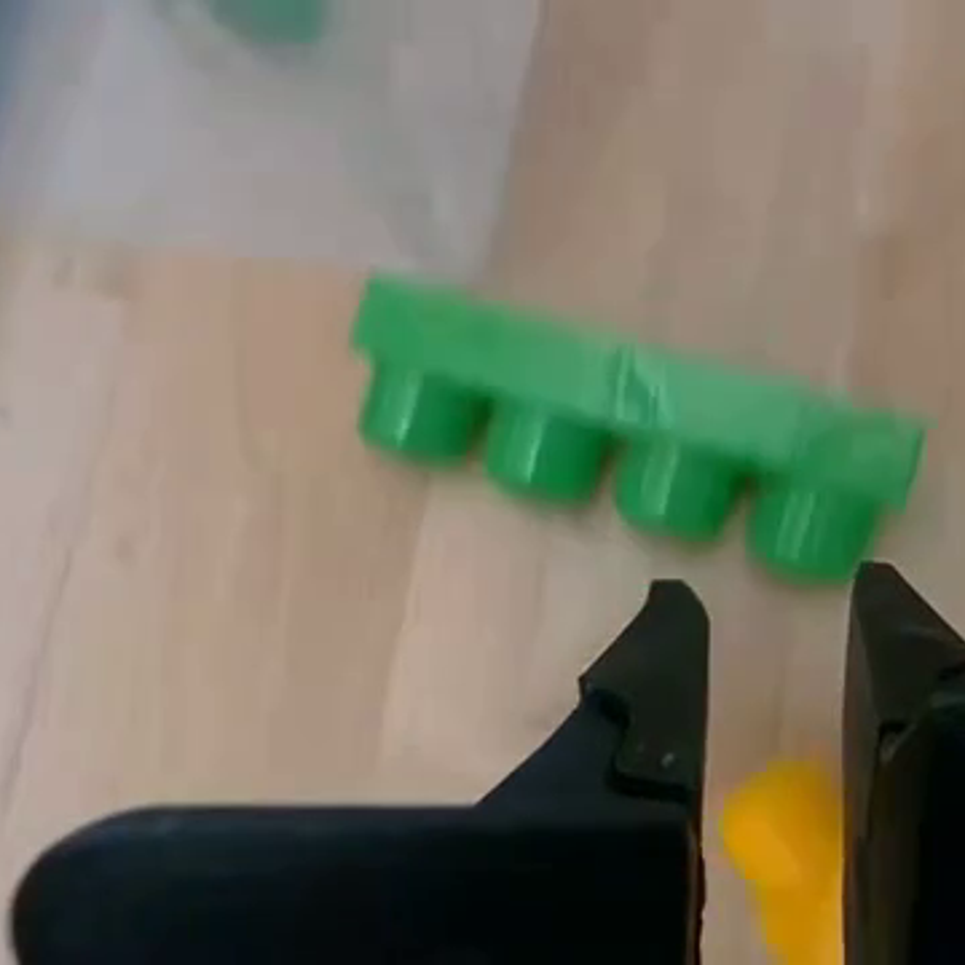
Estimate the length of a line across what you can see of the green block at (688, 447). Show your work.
True size ~ 12.4 cm
Edge pixels: (359, 349), (899, 510)
Apparent size = sqrt((899 - 359)**2 + (510 - 349)**2) = 563 px
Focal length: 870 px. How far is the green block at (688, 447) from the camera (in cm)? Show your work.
Distance = focal length * true size / apparent size = 870 * 12.4 / 563 = 19.2 cm
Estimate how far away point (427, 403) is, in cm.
19.8
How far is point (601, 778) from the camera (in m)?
0.071
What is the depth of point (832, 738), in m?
0.197
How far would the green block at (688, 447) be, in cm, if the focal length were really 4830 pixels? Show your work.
Distance = focal length * true size / apparent size = 4830 * 12.4 / 563 = 106.4 cm
